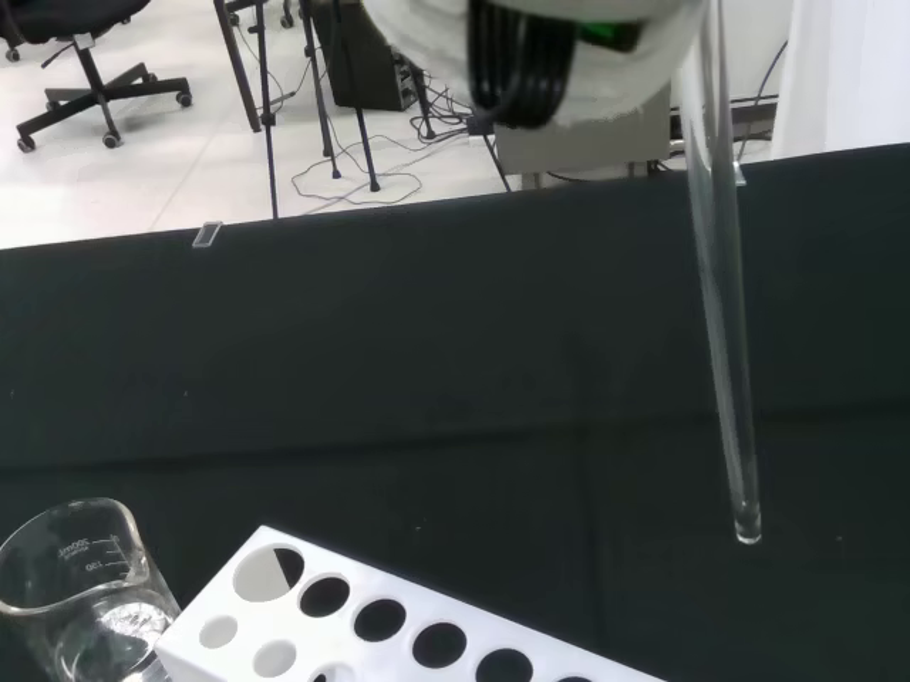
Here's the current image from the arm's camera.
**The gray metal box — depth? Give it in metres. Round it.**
Approximately 2.29 metres.

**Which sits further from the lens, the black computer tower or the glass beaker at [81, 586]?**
The black computer tower sits farther back.

